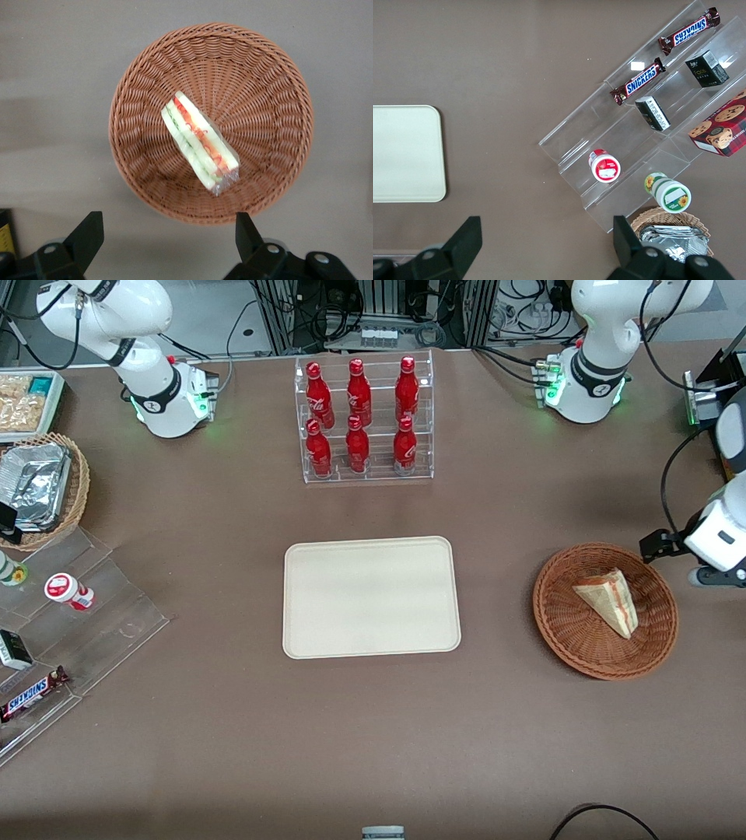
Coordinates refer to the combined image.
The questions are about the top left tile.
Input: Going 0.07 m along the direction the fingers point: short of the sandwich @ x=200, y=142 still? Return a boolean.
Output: True
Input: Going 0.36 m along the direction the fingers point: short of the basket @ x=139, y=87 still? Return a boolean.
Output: False
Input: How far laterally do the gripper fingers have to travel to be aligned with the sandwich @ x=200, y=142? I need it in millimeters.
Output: 29 mm right
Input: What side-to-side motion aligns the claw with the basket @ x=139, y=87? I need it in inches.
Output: 2.3 in left
